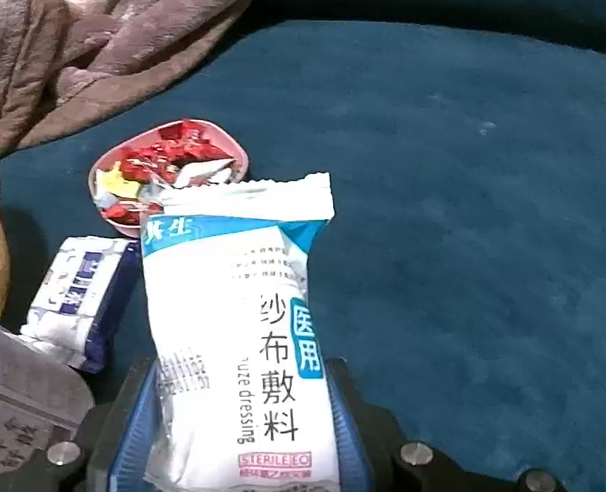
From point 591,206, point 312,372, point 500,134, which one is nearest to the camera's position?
point 312,372

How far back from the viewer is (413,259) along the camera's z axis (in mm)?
324

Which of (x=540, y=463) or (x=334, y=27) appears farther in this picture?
(x=334, y=27)

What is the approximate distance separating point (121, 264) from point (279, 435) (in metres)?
0.268

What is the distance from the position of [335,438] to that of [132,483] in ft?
0.149

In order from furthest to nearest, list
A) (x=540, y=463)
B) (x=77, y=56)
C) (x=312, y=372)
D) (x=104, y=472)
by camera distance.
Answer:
(x=77, y=56) → (x=540, y=463) → (x=312, y=372) → (x=104, y=472)

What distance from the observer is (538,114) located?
1.422ft

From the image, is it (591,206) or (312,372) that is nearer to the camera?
(312,372)

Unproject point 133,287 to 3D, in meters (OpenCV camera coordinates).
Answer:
(-0.136, 0.033, 0.330)

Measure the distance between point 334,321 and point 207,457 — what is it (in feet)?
0.699

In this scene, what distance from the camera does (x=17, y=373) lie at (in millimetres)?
182

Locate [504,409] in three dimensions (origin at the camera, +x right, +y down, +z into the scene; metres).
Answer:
(0.136, 0.103, 0.247)

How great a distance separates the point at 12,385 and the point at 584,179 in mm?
497

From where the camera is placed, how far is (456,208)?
1.162 feet

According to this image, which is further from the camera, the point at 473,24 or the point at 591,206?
the point at 473,24

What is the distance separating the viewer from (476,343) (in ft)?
0.911

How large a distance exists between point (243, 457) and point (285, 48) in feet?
1.834

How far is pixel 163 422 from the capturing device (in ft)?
0.317

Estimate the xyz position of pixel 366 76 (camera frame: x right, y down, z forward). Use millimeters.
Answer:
(81, -202, 489)

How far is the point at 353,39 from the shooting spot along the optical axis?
550 millimetres

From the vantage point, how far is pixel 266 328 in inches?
3.78

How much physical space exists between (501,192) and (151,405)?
358mm

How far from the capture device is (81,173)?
0.426 m
